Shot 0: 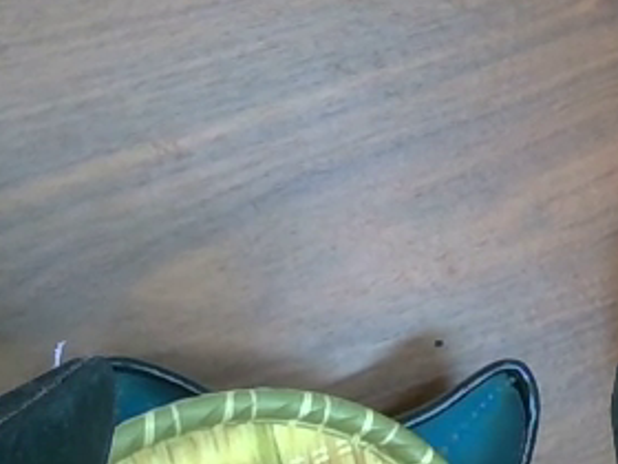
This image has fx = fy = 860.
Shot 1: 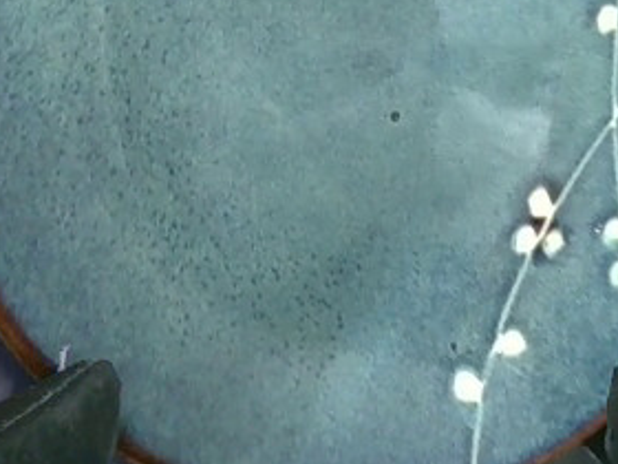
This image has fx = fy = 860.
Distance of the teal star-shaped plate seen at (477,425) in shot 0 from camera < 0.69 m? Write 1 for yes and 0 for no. 1
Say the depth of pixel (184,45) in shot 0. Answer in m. 0.303 m
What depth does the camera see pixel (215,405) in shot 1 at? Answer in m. 0.176 m
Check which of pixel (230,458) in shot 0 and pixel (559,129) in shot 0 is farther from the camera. pixel (559,129) in shot 0
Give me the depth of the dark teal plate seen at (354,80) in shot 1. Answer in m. 0.184 m
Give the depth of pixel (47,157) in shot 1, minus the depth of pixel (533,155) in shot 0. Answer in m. -0.175 m
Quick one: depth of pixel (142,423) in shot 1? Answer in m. 0.164 m
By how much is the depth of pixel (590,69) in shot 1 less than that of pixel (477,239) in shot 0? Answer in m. 0.110 m
